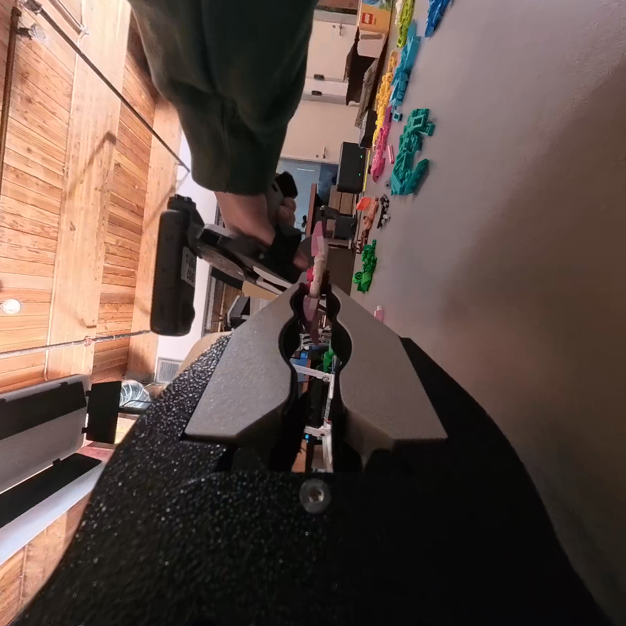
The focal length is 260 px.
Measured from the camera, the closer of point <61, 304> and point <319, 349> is point <319, 349>.
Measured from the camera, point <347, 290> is 0.666 metres away.
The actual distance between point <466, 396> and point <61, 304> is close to 3.720 metres.
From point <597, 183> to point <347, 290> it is 0.593 metres.
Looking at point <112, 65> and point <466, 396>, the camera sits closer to point <466, 396>.
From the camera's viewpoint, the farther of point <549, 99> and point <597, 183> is point <549, 99>.
